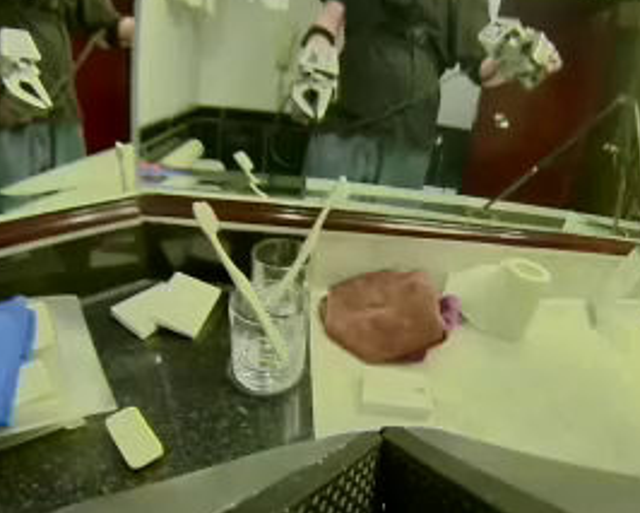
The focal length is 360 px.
- camera depth of the spot at pixel (472, 396): 37.6 cm
- the spot at pixel (504, 396) compared to the spot at pixel (398, 254), nearer: the spot at pixel (504, 396)
- camera depth of the spot at pixel (366, 456): 9.3 cm
